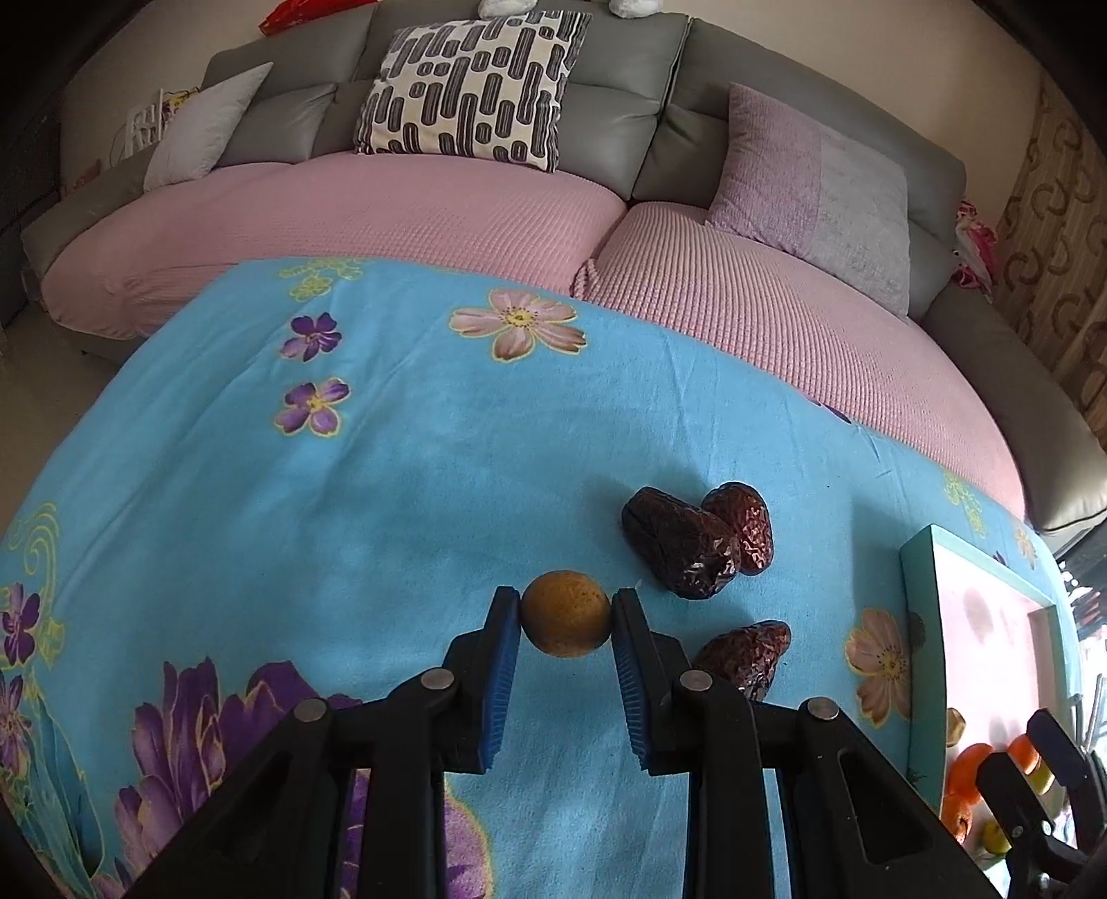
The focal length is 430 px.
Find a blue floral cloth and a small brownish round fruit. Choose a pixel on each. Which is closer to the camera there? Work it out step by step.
Blue floral cloth: at (305, 491), depth: about 16.5 cm
Small brownish round fruit: at (566, 610), depth: about 10.7 cm
Comparison: 10.7 < 16.5
Closer to the camera: small brownish round fruit
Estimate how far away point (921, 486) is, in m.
0.263
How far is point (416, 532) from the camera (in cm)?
16.8
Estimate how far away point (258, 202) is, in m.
0.379
